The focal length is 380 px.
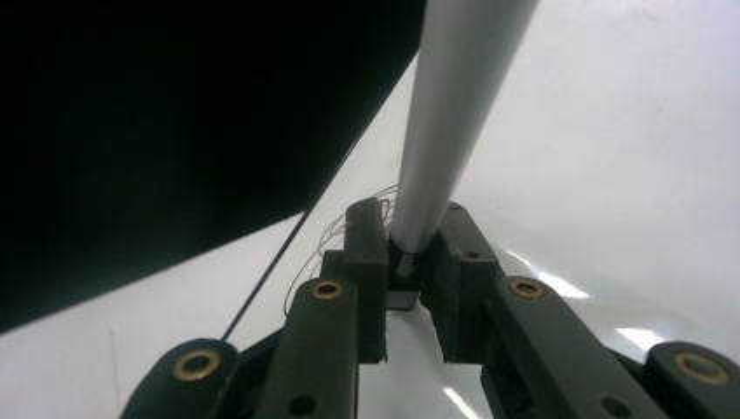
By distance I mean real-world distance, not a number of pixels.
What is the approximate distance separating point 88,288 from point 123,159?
4.91 inches

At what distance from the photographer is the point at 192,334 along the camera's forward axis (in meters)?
0.285

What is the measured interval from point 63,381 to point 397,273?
0.953 feet

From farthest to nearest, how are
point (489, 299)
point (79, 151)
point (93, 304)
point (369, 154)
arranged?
point (93, 304) → point (79, 151) → point (369, 154) → point (489, 299)

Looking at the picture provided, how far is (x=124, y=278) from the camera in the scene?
32.8 cm

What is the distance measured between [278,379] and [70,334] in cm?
33.7

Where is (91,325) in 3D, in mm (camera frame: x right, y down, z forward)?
(-222, 93, 301)

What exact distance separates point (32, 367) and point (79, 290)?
0.203 feet

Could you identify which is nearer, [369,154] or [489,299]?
[489,299]

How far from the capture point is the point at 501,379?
0.229 ft

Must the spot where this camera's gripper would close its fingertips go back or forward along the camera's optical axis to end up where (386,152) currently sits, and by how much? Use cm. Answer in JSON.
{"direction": "forward", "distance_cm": 4.8}

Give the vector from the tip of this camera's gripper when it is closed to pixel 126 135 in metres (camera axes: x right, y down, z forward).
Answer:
(-0.181, -0.059, 0.155)

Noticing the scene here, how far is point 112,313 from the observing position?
31.0 cm

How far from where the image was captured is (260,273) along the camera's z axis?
339mm

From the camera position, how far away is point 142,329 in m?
0.293

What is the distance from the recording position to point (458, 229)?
8.8cm

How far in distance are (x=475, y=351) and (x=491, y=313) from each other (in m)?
0.013

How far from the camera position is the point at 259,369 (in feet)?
0.208

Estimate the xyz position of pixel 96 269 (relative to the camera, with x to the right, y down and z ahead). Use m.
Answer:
(-0.225, 0.050, 0.311)

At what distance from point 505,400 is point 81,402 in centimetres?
29.0

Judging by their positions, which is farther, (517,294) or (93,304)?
(93,304)

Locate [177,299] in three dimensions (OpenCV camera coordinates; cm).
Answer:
(-16.2, 7.6, 31.8)

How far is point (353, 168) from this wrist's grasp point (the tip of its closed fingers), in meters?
0.060

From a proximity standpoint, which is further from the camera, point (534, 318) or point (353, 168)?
point (353, 168)

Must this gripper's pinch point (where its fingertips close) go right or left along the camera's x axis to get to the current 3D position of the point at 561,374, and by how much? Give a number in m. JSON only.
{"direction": "right", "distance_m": 0.017}

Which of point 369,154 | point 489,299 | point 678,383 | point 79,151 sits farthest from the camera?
point 79,151

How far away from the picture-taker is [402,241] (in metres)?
0.090
